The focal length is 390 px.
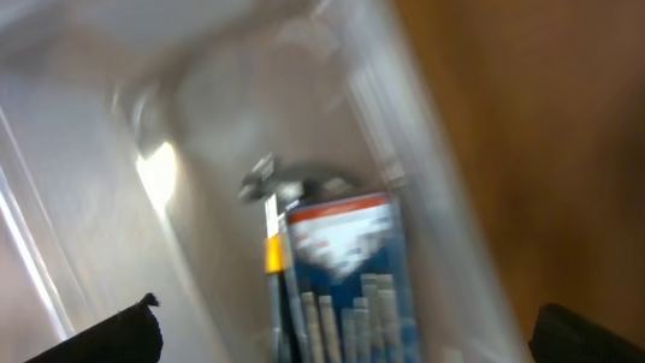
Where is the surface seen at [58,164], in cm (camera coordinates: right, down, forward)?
(-18.5, -1.2, 28.2)

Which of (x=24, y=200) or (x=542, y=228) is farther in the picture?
(x=24, y=200)

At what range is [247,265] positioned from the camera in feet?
0.896

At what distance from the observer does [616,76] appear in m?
0.248

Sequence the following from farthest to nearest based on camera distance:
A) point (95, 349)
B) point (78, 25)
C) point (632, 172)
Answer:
1. point (78, 25)
2. point (632, 172)
3. point (95, 349)

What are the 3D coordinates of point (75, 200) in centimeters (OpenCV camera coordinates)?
(-17.4, 1.3, 28.2)

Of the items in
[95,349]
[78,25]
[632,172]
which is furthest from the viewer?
[78,25]

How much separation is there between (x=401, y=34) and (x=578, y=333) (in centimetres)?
22.5

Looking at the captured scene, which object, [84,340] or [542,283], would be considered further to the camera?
[542,283]

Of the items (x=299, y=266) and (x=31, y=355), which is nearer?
(x=299, y=266)

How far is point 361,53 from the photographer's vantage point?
0.261 metres

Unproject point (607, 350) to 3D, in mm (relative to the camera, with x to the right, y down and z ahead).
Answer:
(52, 31, 68)

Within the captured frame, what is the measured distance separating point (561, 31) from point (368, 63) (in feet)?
0.422

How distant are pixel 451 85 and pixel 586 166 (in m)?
0.106

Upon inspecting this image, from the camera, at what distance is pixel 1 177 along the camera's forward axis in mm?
286

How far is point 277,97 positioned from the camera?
0.874 feet

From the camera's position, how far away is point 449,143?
259mm

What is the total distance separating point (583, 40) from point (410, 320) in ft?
0.714

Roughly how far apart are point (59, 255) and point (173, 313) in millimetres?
92

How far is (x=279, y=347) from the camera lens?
0.252 metres

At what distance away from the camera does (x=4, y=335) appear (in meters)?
0.291

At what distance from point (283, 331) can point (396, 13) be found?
0.222m

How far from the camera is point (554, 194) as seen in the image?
0.834 feet
